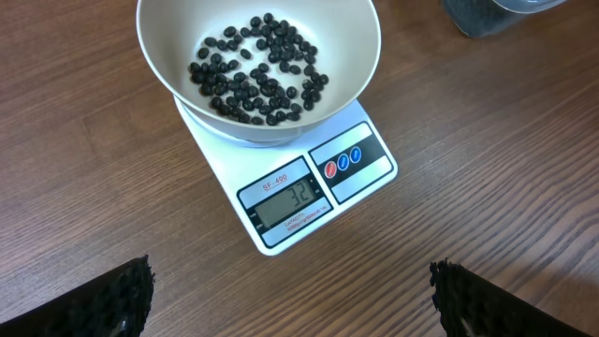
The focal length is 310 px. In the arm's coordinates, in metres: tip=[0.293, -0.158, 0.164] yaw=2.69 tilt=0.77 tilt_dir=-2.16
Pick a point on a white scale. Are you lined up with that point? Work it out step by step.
White scale: pixel (294, 183)
Going straight down, the gripper lands at: (271, 268)
Error right in the image ~ 0.016 m
Error up in the image ~ 0.072 m
Image right, in the arm's axes = (cos(yaw), sin(yaw)) = (cos(2.69), sin(2.69)) = (-0.900, 0.436)
Image up, in the arm's axes = (-sin(yaw), cos(yaw)) = (-0.436, -0.900)
Move = error right * image right + error up * image up = 0.016 * (-0.900, 0.436) + 0.072 * (-0.436, -0.900) = (-0.046, -0.058) m
Goal = tip + move = (0.293, -0.158) + (-0.046, -0.058) = (0.247, -0.216) m
Distance to move = sqrt((-0.046)**2 + (-0.058)**2) = 0.074 m
Lined up (within 0.02 m)? 0.074 >= 0.02, so no
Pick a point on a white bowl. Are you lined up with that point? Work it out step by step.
White bowl: pixel (335, 23)
Going straight down, the gripper lands at: (271, 268)
Error right in the image ~ 0.044 m
Error up in the image ~ 0.203 m
Image right, in the arm's axes = (cos(yaw), sin(yaw)) = (cos(2.69), sin(2.69)) = (-0.900, 0.436)
Image up, in the arm's axes = (-sin(yaw), cos(yaw)) = (-0.436, -0.900)
Move = error right * image right + error up * image up = 0.044 * (-0.900, 0.436) + 0.203 * (-0.436, -0.900) = (-0.128, -0.164) m
Goal = tip + move = (0.293, -0.158) + (-0.128, -0.164) = (0.165, -0.322) m
Distance to move = sqrt((-0.128)**2 + (-0.164)**2) = 0.208 m
Lined up (within 0.02 m)? 0.208 >= 0.02, so no
